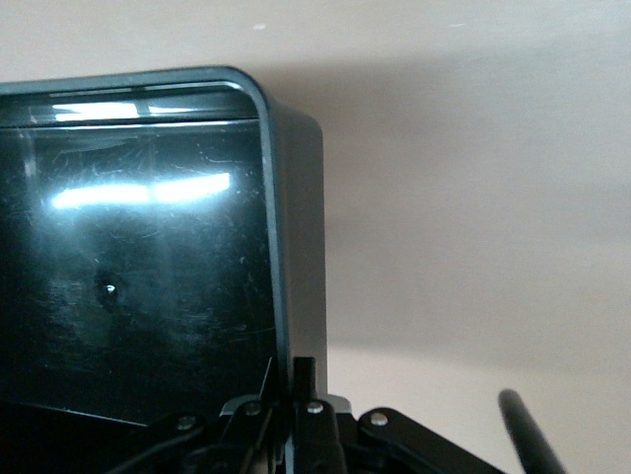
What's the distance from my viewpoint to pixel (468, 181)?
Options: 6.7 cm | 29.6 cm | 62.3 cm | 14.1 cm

29.6 cm

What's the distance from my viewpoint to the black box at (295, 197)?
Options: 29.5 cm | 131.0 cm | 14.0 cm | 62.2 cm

14.0 cm

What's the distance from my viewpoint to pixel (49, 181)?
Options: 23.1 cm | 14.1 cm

23.1 cm

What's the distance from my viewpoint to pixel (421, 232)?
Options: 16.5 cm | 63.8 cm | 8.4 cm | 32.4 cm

32.4 cm

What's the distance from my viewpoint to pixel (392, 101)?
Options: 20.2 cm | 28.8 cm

28.8 cm

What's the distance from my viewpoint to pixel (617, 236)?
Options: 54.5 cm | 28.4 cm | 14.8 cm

28.4 cm

